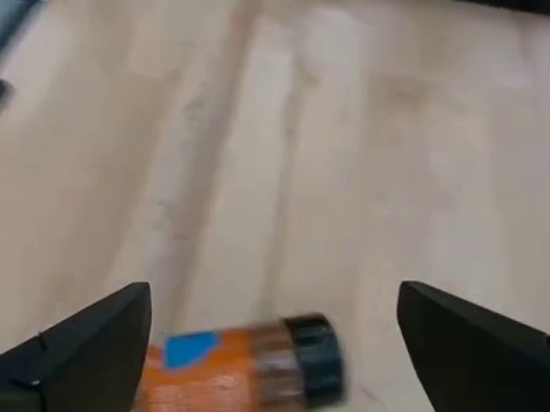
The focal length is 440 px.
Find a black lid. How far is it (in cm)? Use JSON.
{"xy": [314, 338], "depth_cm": 19.0}
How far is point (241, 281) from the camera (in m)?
0.24
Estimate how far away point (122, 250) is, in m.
0.25
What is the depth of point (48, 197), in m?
0.26
